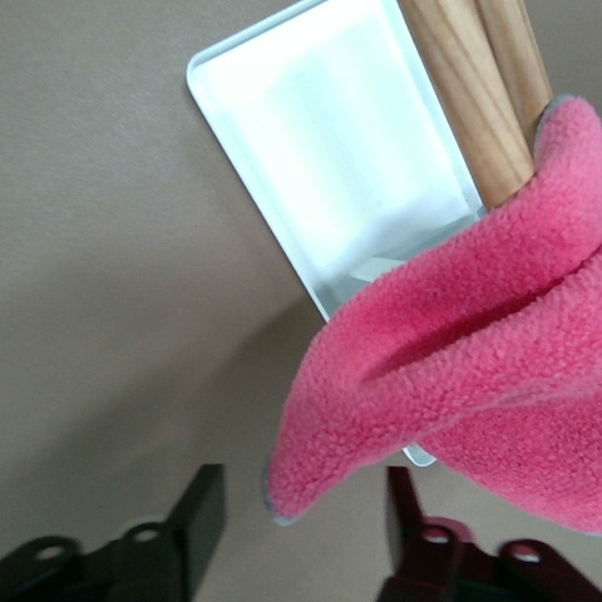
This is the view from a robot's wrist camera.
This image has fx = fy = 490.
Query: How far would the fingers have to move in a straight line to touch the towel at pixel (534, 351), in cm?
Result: 9
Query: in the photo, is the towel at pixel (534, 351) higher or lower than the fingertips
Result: higher
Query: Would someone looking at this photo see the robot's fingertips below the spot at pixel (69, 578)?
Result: no
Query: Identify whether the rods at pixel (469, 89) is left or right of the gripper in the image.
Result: right
